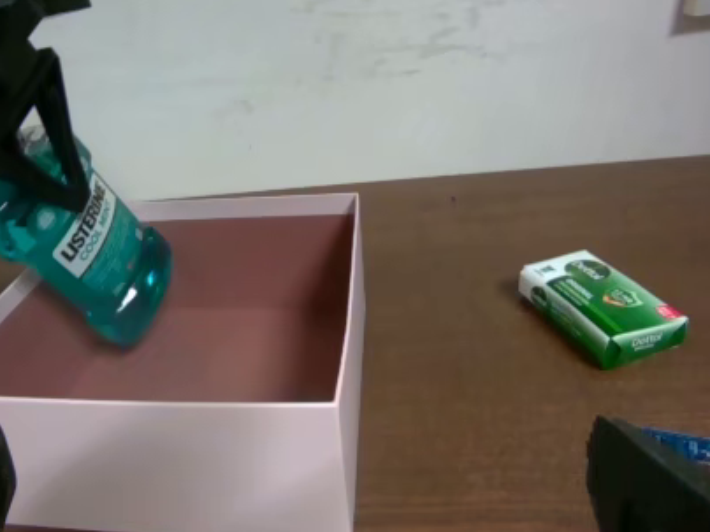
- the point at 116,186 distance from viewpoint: 62.8 cm
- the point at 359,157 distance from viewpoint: 62.3 cm
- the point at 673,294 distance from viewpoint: 42.6 cm
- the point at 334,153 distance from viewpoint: 62.0 cm
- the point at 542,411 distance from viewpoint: 33.5 cm
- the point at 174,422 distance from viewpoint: 22.1 cm
